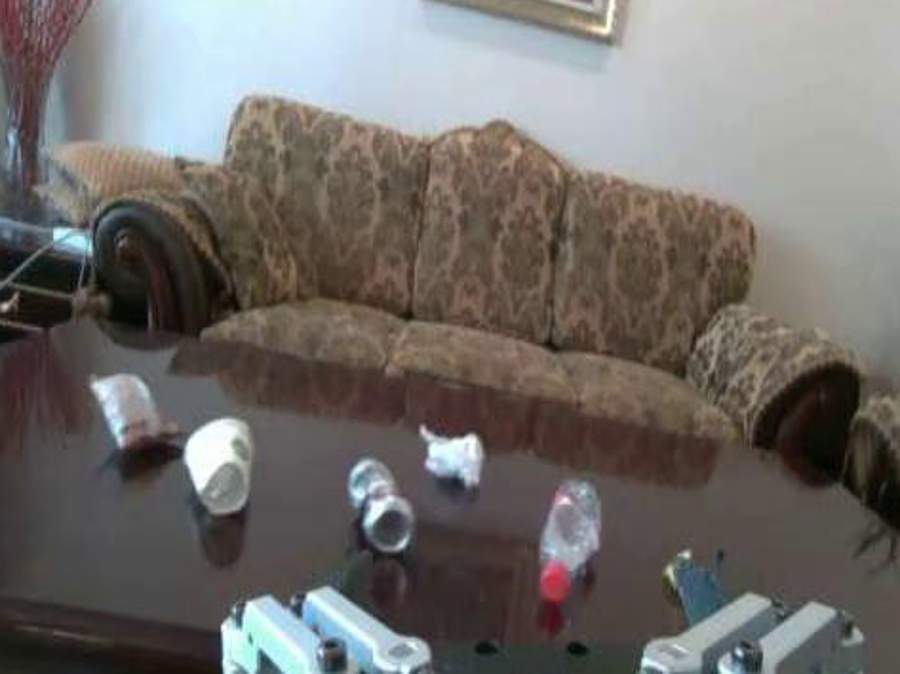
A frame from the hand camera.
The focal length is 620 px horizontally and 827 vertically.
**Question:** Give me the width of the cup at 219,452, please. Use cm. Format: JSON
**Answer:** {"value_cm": 7.8}

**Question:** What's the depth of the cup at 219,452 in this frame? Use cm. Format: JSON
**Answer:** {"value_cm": 77.0}

